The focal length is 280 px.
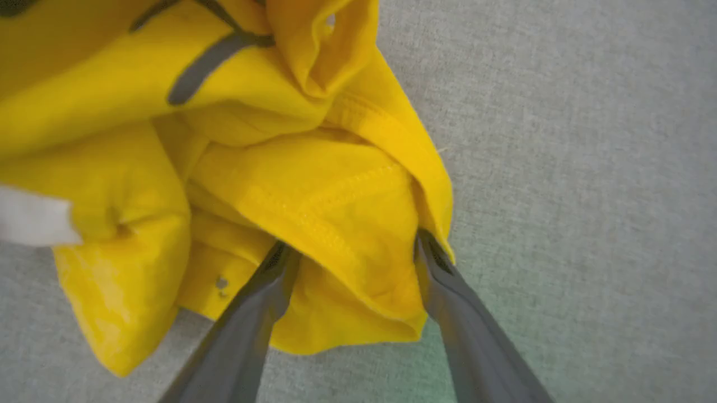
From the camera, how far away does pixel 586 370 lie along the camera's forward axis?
97 mm

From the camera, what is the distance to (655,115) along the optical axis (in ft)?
0.387

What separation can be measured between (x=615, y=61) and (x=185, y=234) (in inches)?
7.30

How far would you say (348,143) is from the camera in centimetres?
8.1

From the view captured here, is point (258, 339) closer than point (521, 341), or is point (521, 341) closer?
point (258, 339)

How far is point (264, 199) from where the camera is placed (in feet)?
0.237

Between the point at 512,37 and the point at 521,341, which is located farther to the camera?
the point at 512,37

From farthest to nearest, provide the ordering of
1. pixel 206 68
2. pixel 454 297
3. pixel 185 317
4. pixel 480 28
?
pixel 480 28 > pixel 185 317 > pixel 454 297 > pixel 206 68

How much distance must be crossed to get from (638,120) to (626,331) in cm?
8.9

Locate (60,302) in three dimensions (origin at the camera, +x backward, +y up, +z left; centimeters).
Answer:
(-9.3, -3.7, 10.5)

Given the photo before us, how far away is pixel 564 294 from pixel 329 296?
0.086 m

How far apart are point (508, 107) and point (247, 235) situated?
110 millimetres

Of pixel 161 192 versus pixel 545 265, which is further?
pixel 545 265

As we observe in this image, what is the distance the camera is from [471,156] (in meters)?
0.107

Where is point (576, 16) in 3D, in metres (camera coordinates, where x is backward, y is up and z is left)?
(-0.126, 0.087, -0.103)

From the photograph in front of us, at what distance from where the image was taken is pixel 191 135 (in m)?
0.076

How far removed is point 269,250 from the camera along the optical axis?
0.086 m

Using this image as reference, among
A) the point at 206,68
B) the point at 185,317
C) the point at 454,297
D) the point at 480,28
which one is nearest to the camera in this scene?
the point at 206,68

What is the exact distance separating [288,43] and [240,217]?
49 mm

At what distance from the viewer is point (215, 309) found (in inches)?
3.43

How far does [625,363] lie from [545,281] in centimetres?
4.5

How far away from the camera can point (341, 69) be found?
2.63 inches

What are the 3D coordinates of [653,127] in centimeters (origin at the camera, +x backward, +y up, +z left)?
(-11.6, 3.2, -13.1)
